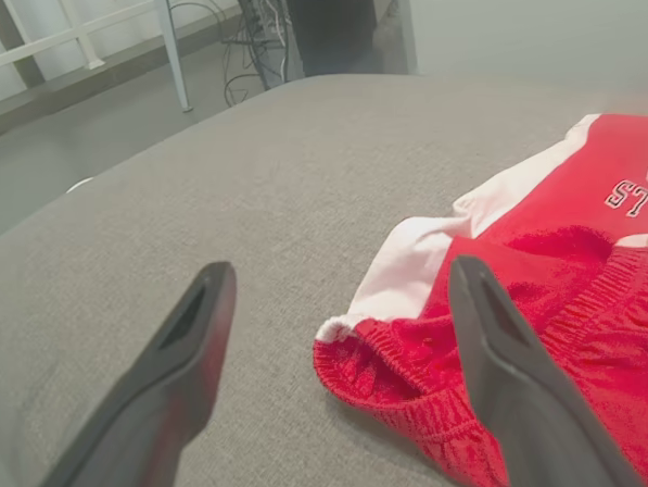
Which sits further from the lens, the waistband seen at x=381, y=364 or the spot at pixel x=401, y=174? The spot at pixel x=401, y=174
Camera-wise, the spot at pixel x=318, y=65 or the spot at pixel x=562, y=471, which is closer? The spot at pixel x=562, y=471
Is it the spot at pixel x=415, y=390 or the spot at pixel x=479, y=440 that's farther from the camera? The spot at pixel x=415, y=390
Which is the more distant of the spot at pixel x=345, y=384 and the spot at pixel x=291, y=180? The spot at pixel x=291, y=180
Determine the distance from the spot at pixel x=562, y=471 to the waistband seen at x=381, y=364. I need it in mm. Roughly is fine. 170mm
how far apart the spot at pixel x=479, y=440 and the spot at pixel x=415, y=390
I need it in mm. Roughly is fine. 36mm
What is the distance between the spot at pixel x=345, y=384 and the spot at pixel x=291, y=180, measured point to point? I need it in mm. Roughly is fine. 228mm
Not the pixel distance, the real one: how far is the spot at pixel x=401, y=174 from the spot at pixel x=318, y=65? I need it in mm. Roughly is fine. 1538mm
